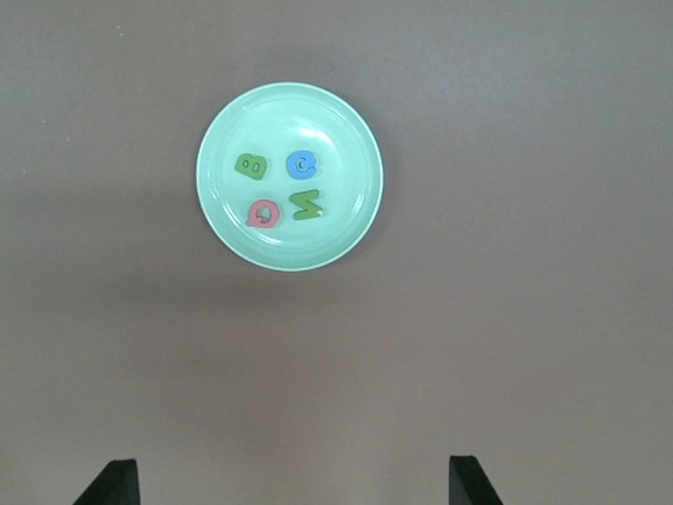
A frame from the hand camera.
Is the camera more than 92 centimeters away from the spot at pixel 414,350? True or false? False
At what distance from the camera does the spot at pixel 120,379 appear? [cm] ~64.0 centimeters
In the actual world, the spot at pixel 266,424 is how far from the spot at pixel 210,75? [cm] ~41.6 centimeters
Need depth of the spot at pixel 266,424 from the camera. [cm] ~65.2 centimeters
